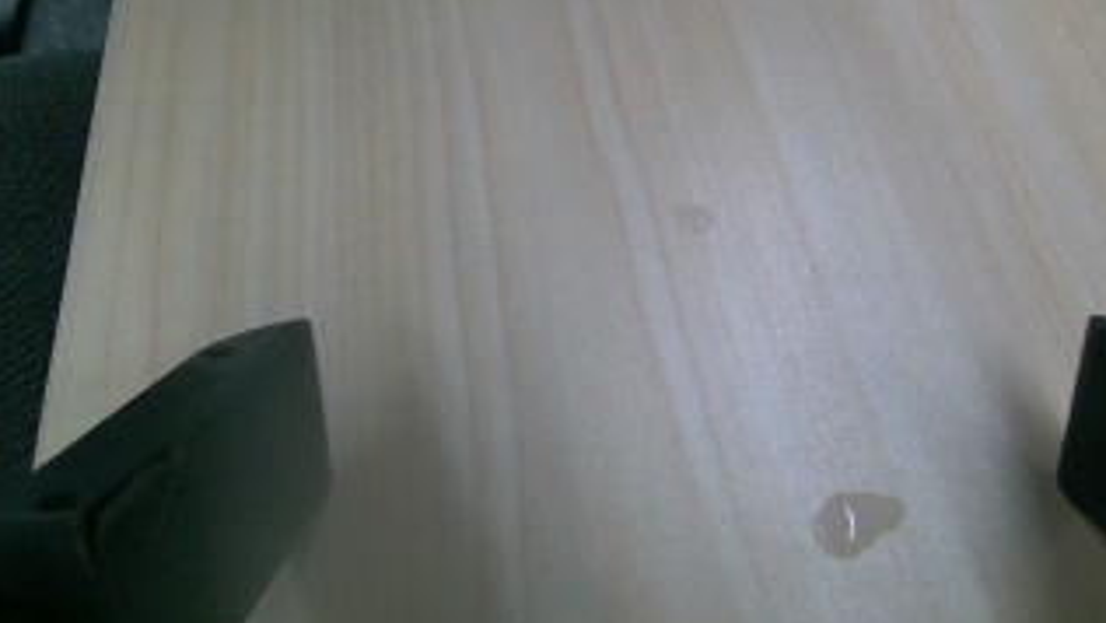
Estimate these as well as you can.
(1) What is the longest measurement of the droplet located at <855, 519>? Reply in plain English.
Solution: Somewhere around 1.0cm.
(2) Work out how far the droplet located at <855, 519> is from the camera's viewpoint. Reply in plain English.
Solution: The droplet located at <855, 519> sits about 9.3cm away.
